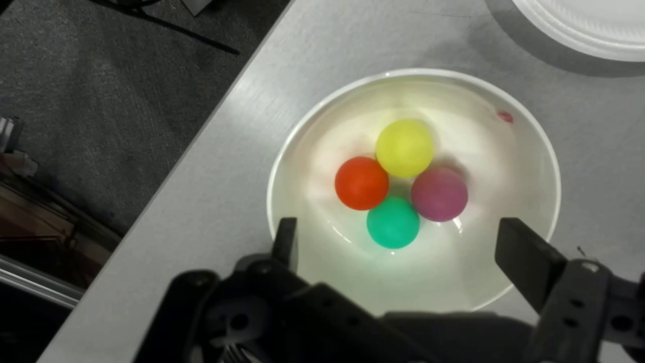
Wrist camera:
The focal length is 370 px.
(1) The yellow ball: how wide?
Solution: 3.9 centimeters
